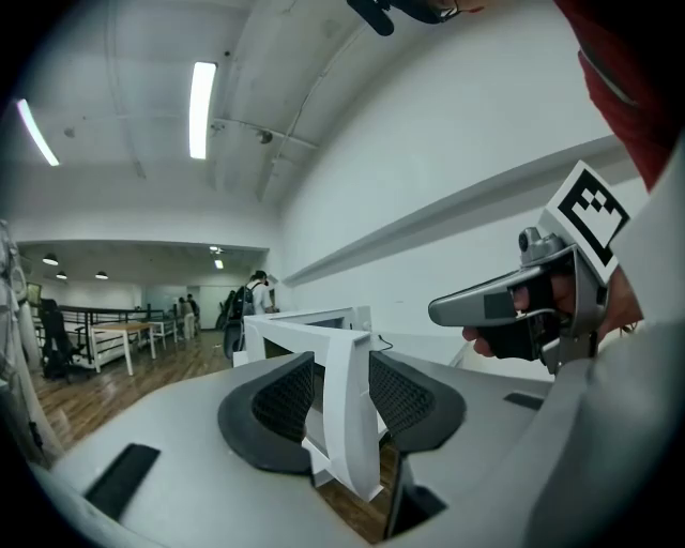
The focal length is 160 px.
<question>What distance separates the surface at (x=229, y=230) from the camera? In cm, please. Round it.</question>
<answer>245 cm</answer>
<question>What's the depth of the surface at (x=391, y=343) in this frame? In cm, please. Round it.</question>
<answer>89 cm</answer>
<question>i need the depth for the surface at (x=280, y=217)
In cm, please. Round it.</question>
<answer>300 cm</answer>
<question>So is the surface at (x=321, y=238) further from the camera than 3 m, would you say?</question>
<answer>No</answer>
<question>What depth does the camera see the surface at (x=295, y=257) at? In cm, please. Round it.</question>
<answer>222 cm</answer>
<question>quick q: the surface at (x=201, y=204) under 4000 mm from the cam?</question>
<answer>Yes</answer>
